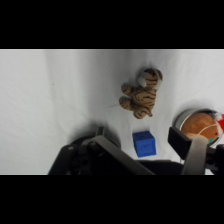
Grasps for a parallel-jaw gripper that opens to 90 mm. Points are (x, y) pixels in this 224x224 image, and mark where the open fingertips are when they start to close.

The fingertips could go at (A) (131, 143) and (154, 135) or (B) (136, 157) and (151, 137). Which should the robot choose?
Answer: A

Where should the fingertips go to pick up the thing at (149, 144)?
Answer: [[129, 143], [156, 140]]

